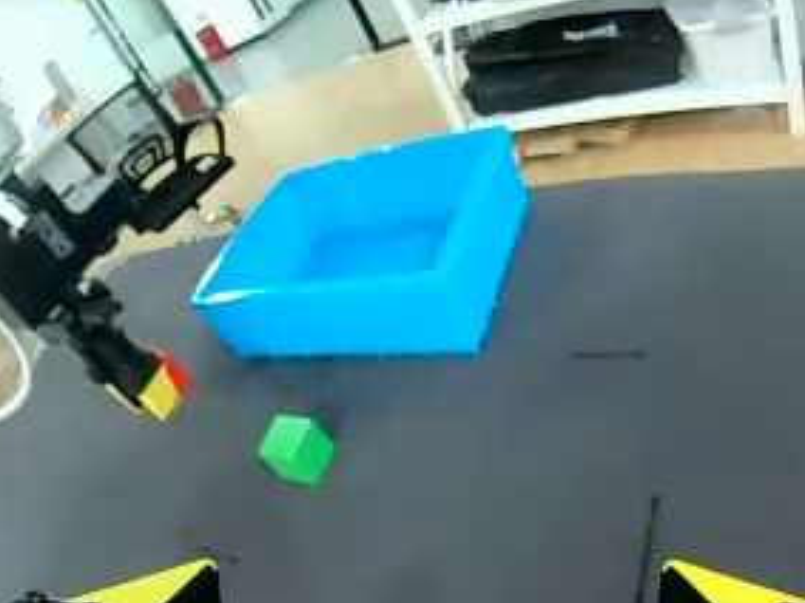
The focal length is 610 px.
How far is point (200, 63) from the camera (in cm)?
365.5
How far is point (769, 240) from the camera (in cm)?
35.4
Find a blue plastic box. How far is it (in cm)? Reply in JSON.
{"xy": [374, 254], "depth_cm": 50.6}
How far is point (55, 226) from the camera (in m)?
0.281
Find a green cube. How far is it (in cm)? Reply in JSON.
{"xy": [300, 453], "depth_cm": 35.3}
